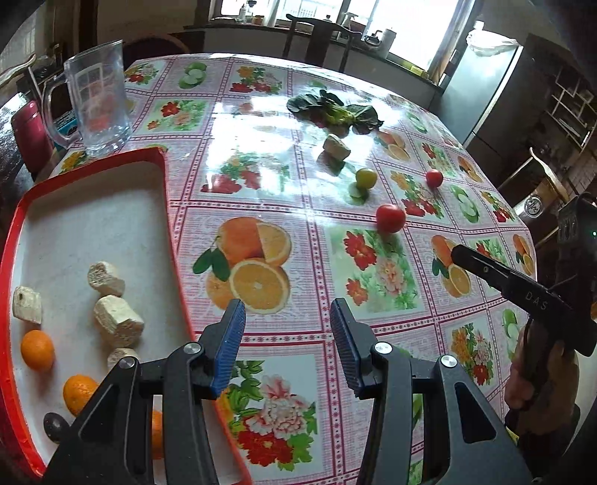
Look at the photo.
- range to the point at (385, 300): 193 millimetres
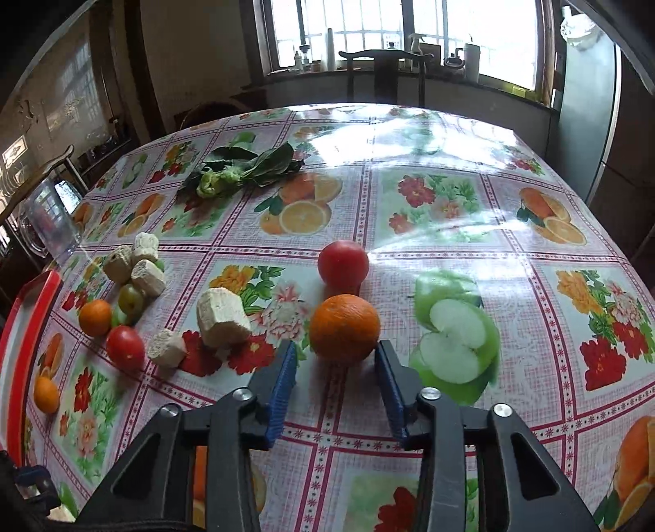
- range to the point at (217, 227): 222 millimetres
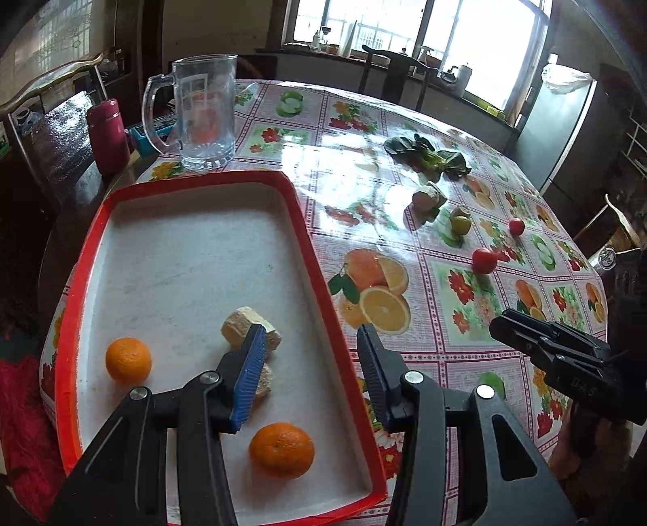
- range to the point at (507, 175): 440 millimetres
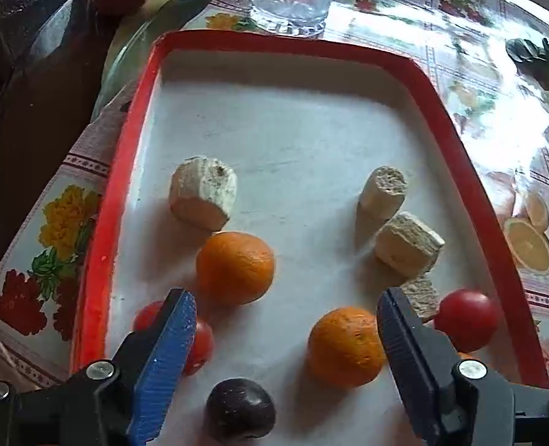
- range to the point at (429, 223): 219 millimetres
